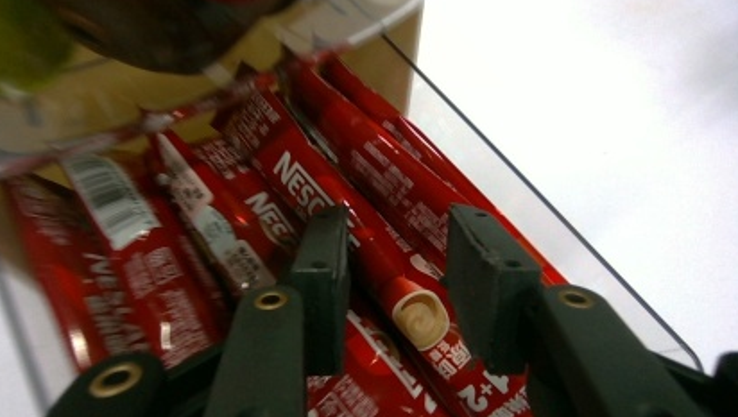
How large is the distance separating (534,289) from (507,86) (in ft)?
0.71

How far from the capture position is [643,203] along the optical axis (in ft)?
0.65

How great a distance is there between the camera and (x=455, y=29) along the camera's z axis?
295 millimetres

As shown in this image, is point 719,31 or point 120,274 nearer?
point 120,274

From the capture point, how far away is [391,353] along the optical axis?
8.7cm

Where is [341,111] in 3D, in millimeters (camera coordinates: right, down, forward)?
(-8, -27, 110)

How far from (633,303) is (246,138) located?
0.17 meters

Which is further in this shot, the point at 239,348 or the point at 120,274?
the point at 120,274

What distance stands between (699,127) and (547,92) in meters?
0.09

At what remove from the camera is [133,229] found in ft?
0.34

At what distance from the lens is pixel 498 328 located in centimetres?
7.1

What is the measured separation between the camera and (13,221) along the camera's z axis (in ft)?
0.31

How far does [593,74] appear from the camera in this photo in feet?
0.87

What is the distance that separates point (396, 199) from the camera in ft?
0.33

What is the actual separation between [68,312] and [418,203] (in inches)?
3.22

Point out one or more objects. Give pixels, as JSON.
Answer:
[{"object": "clear tray", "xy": [543, 210]}]

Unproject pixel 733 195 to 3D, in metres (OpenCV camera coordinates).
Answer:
(0.191, -0.007, 0.203)

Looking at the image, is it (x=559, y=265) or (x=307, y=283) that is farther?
(x=559, y=265)
